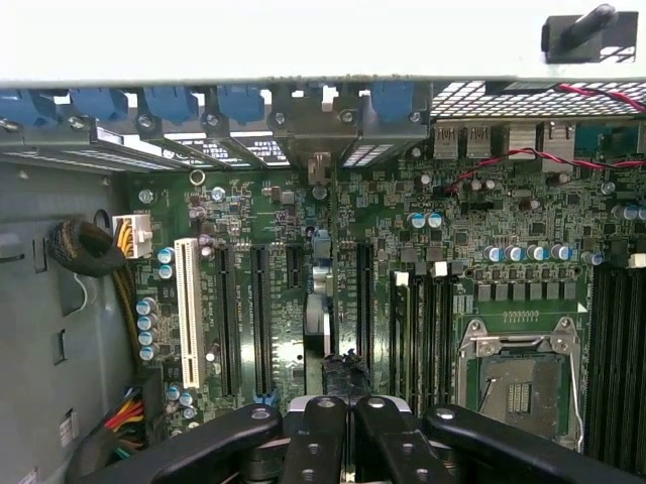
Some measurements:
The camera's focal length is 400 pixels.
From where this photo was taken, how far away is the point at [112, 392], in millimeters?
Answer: 219
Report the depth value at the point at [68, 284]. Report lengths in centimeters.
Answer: 18.4
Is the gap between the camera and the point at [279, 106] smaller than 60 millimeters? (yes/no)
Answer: no
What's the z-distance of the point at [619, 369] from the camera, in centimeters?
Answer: 24.3
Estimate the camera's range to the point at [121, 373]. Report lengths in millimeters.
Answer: 228
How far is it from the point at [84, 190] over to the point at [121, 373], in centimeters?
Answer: 10.7
